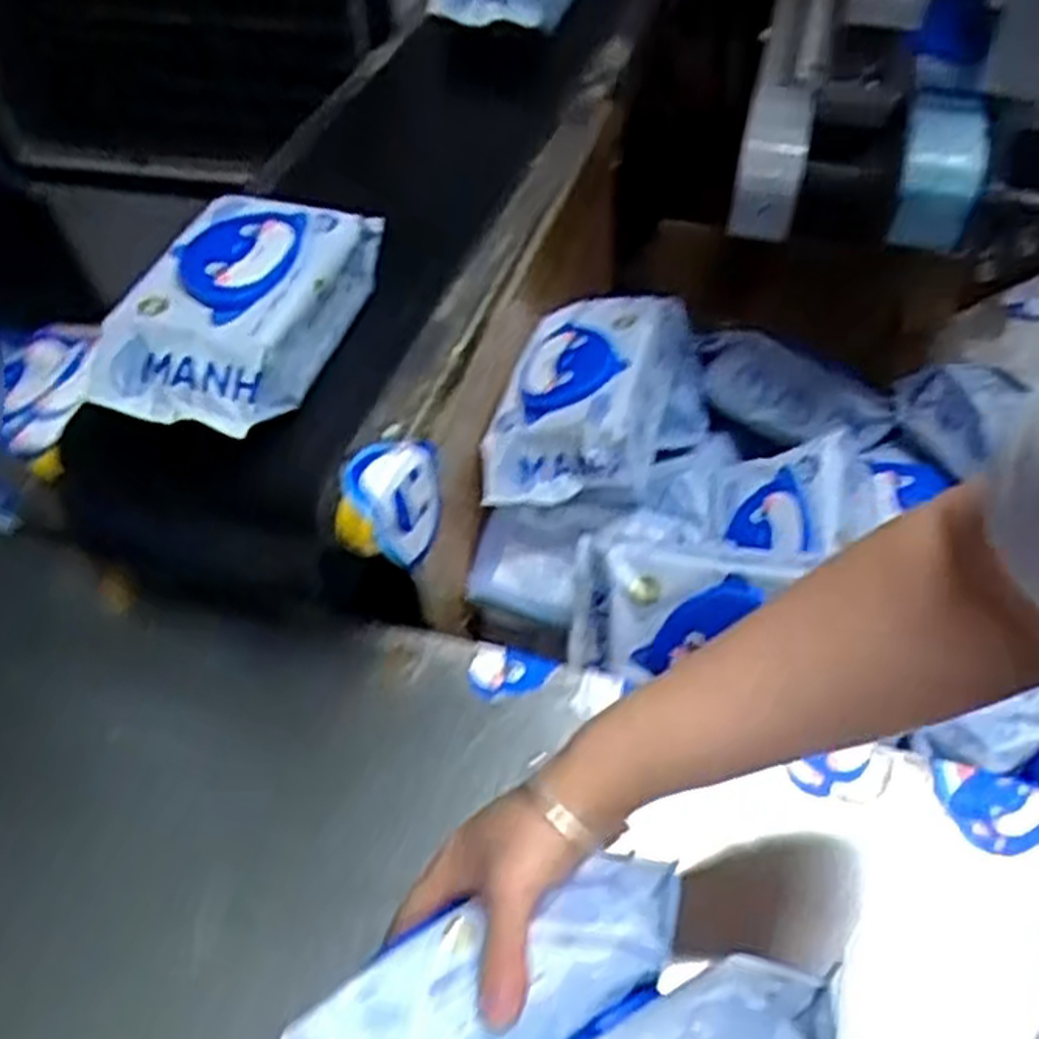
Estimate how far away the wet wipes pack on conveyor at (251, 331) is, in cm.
69.2
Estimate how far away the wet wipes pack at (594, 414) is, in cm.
80.4
